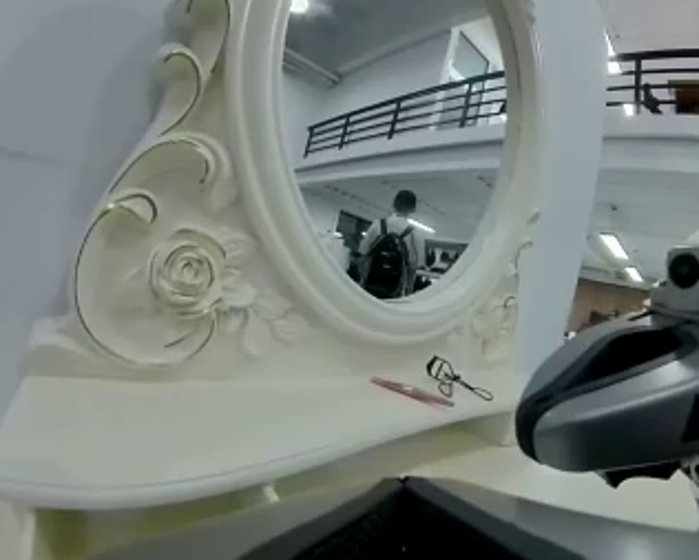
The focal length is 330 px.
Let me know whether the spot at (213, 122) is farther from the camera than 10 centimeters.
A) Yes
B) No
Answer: A
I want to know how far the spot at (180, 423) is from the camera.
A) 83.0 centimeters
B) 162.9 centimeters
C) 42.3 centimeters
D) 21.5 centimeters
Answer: D
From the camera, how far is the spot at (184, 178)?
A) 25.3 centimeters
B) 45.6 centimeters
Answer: A
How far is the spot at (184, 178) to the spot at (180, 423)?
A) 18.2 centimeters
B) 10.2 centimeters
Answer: A
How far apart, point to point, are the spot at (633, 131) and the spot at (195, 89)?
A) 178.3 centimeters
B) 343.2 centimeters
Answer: B
